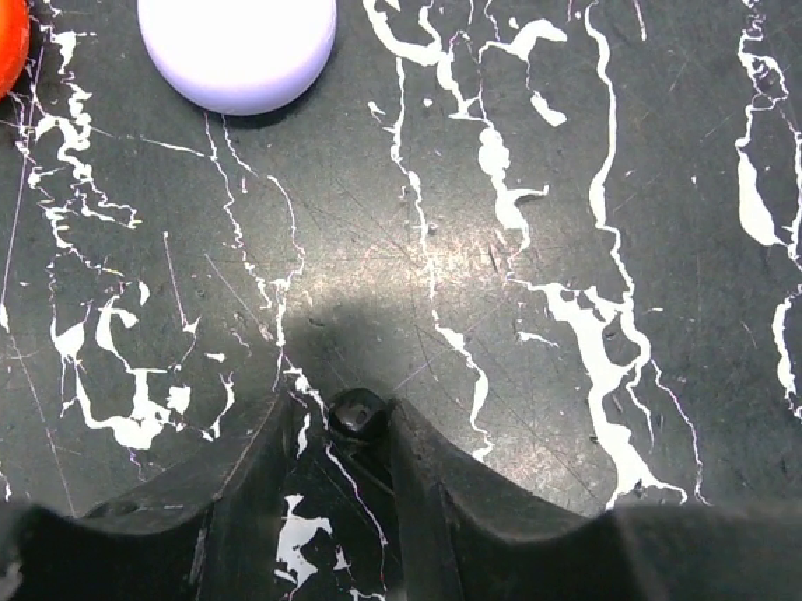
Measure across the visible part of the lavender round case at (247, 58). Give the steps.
Actual size ≈ 4.4 cm
Edge pixels: (150, 58), (328, 58)
Size in the image = 328 - 150 = 178 px
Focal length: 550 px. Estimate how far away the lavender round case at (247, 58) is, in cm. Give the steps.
Depth = focal length * actual size / size in the image = 550 * 4.4 / 178 = 13.6 cm
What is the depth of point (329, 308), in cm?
15.1
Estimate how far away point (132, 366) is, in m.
0.151
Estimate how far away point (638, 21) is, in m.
0.151
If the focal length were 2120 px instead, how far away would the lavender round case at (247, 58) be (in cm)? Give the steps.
Depth = focal length * actual size / size in the image = 2120 * 4.4 / 178 = 52.4 cm
